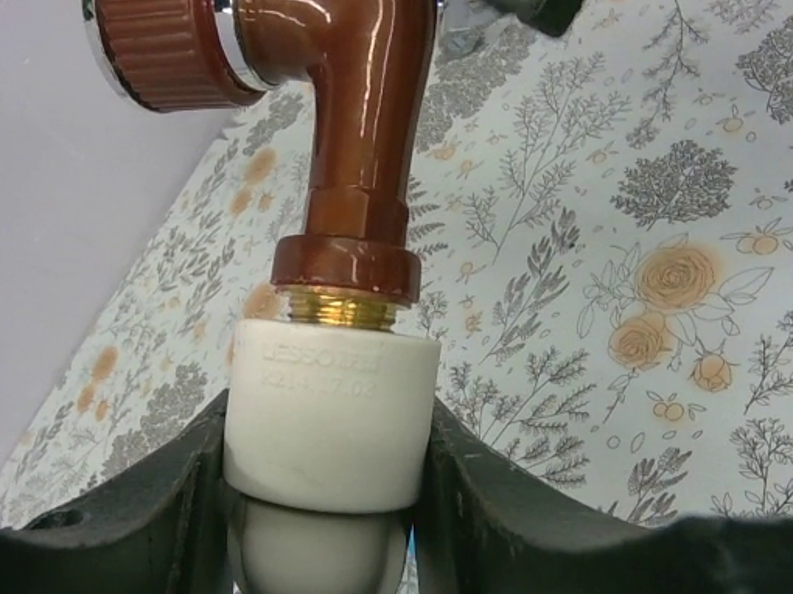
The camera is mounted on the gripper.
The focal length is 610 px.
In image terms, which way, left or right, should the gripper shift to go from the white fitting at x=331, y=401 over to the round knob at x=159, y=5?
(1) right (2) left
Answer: 2
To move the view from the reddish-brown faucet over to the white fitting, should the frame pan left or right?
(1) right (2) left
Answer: 1
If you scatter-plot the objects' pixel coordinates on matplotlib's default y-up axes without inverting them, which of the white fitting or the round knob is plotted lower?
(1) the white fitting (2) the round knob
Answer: 2
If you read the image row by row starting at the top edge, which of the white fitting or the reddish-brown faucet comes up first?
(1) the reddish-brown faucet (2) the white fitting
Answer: 1
